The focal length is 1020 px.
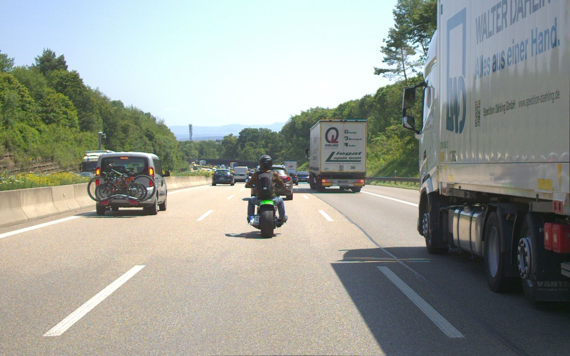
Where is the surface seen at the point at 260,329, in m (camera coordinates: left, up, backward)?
(0.20, -1.40, -9.24)

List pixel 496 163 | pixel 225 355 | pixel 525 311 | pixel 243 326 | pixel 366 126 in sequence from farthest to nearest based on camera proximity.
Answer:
pixel 366 126, pixel 496 163, pixel 525 311, pixel 243 326, pixel 225 355

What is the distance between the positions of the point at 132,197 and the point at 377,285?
52.9 ft

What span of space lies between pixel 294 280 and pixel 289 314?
2.91 m

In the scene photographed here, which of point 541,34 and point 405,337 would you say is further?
point 541,34

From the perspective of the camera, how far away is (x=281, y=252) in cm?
1727

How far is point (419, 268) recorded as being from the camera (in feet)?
48.4

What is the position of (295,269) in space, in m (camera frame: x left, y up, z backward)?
(-0.18, -1.34, -14.39)

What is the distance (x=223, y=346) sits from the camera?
8.32m

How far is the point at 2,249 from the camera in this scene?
17.4 metres

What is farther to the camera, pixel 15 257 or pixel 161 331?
pixel 15 257

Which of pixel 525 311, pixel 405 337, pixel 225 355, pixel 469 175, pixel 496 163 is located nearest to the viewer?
pixel 225 355

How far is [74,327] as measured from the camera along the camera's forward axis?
30.5ft

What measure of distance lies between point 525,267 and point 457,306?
2.72ft

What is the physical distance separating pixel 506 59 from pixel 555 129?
225cm

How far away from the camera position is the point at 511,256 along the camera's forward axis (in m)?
11.4

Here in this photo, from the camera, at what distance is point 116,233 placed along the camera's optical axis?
70.2 feet

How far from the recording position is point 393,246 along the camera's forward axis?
1840 centimetres

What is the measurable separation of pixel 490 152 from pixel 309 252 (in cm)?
569

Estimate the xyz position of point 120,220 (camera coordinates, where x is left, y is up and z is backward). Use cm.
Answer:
(420, -118, -2623)

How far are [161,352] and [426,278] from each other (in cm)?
590

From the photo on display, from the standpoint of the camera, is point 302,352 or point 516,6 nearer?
point 302,352

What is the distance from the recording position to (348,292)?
11819mm
